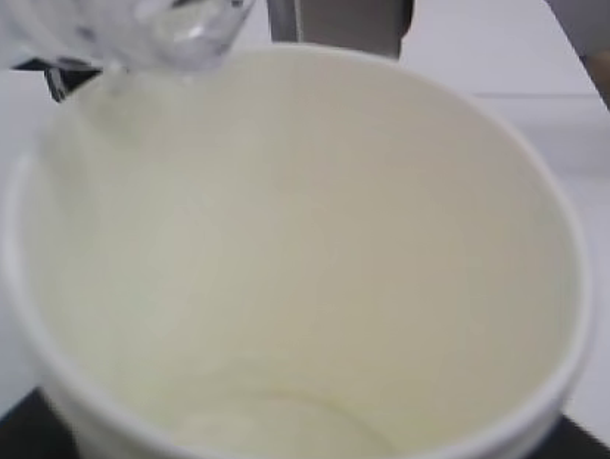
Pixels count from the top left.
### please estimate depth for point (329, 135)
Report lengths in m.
0.118

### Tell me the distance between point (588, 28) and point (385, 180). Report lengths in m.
1.888

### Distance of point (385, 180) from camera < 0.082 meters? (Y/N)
N.

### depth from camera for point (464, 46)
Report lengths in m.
0.450

